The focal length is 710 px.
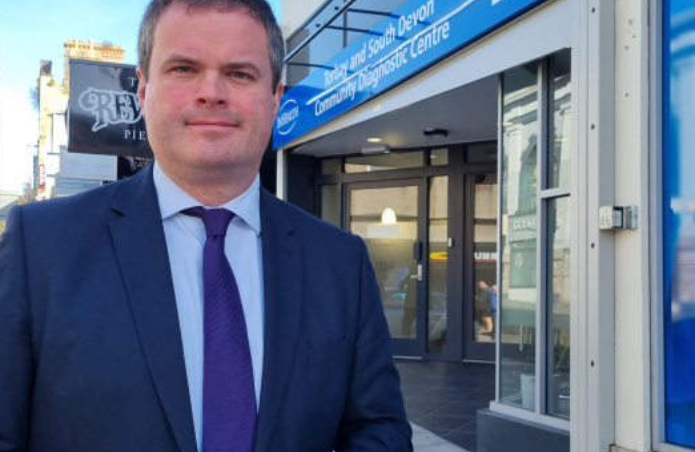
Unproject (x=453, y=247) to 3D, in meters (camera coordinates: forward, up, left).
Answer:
(9.36, -0.29, -1.41)

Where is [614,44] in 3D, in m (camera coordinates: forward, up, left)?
(4.02, 1.04, -1.53)

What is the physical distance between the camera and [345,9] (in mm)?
8473

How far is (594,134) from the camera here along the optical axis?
3968 millimetres

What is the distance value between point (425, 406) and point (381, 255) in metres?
3.62

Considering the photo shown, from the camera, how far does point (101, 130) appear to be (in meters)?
12.5

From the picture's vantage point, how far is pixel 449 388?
25.2 feet

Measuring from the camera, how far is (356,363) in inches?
55.4

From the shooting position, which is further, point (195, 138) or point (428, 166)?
point (428, 166)

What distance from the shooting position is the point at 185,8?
4.26ft

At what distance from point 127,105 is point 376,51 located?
6.79 m

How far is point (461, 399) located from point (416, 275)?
2.88 m

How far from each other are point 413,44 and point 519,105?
1.60 m

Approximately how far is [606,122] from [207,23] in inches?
125

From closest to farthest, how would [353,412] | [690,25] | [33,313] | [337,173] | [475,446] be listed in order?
1. [33,313]
2. [353,412]
3. [690,25]
4. [475,446]
5. [337,173]

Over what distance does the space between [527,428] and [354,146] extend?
19.8 feet

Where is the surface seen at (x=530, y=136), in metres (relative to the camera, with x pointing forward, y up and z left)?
(5.13, 0.66, -1.34)

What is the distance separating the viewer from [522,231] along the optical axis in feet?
16.9

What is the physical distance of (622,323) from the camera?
3.89 m

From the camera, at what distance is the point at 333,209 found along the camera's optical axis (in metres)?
11.0

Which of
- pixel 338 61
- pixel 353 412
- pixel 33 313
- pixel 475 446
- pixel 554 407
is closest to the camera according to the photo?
pixel 33 313

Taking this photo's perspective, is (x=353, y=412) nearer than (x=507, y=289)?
Yes

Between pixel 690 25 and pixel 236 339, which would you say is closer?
pixel 236 339
